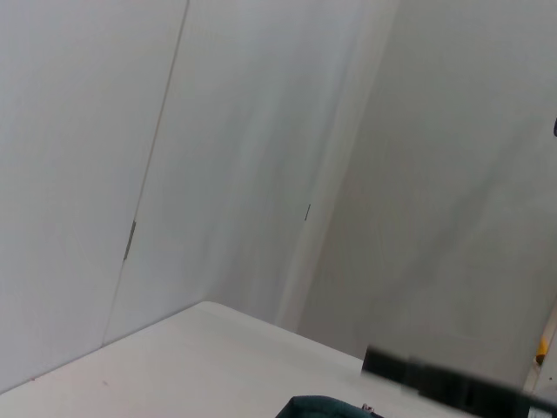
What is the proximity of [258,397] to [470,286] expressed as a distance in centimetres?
114.0

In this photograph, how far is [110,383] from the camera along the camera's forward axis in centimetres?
48.9

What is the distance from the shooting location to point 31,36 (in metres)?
0.35

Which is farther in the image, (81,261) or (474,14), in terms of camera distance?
(474,14)

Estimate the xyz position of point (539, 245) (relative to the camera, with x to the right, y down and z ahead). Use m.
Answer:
(0.741, 0.094, 1.490)

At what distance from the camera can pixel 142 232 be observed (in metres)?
0.56

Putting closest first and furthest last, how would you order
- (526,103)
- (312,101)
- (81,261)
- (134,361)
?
1. (81,261)
2. (134,361)
3. (312,101)
4. (526,103)

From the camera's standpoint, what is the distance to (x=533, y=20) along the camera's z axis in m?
1.48

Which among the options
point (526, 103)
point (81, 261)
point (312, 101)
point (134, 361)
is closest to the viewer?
point (81, 261)

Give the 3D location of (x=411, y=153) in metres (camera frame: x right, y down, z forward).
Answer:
(0.407, -0.170, 1.565)

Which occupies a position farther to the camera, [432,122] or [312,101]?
[432,122]

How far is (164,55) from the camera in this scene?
50.0 centimetres

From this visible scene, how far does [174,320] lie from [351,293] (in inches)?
39.63

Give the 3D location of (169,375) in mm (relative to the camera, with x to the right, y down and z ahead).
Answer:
(-104, 165, 534)

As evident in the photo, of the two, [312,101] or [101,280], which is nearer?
[101,280]

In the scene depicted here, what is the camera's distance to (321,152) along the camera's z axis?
3.948ft

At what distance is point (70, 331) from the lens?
1.597 ft

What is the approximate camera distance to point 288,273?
1266 millimetres

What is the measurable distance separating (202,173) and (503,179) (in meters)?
1.13

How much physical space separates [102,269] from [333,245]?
3.818 feet

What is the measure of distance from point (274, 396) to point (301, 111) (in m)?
0.55

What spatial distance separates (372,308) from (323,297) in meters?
0.15

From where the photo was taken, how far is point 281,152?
91.9cm
